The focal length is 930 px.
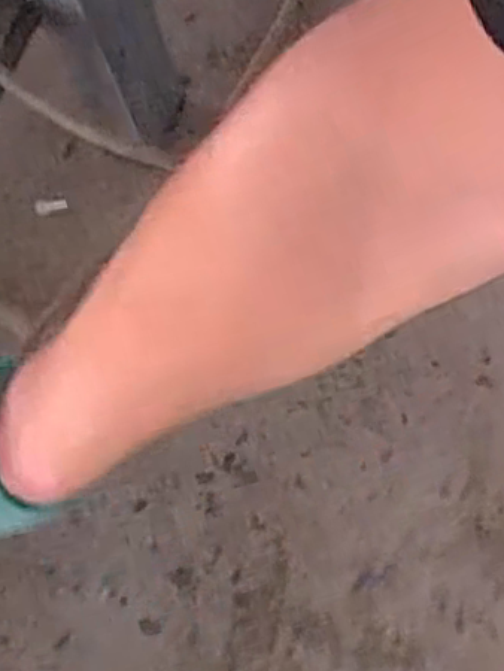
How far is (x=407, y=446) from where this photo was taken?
56.1 centimetres

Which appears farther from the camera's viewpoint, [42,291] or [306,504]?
[42,291]

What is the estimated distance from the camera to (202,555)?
0.564 metres

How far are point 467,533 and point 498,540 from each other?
0.75 inches

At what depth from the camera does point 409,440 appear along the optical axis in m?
0.562

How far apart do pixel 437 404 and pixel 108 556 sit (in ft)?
0.716

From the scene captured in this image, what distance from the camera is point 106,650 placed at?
55.4cm

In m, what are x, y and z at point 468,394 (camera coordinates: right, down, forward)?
(0.133, 0.036, 0.562)

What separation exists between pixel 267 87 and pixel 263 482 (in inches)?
13.33

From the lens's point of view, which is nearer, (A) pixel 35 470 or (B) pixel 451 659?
(A) pixel 35 470

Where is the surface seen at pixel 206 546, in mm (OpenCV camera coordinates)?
(-27, 126, 565)

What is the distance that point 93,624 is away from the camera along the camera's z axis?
55.8cm

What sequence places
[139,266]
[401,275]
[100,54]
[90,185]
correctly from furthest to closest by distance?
[90,185] → [100,54] → [139,266] → [401,275]

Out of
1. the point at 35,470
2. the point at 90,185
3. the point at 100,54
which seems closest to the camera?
the point at 35,470

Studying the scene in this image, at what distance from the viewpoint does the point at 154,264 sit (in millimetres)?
319

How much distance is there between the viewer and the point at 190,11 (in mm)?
688

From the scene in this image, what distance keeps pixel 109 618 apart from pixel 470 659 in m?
0.211

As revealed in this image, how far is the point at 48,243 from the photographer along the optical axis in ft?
2.137

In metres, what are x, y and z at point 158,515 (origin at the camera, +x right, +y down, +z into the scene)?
(-0.056, 0.108, 0.572)

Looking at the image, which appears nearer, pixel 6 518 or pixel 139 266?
pixel 139 266

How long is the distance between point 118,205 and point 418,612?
33.3 cm

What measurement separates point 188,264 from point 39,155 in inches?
13.40

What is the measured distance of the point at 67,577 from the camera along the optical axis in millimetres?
567
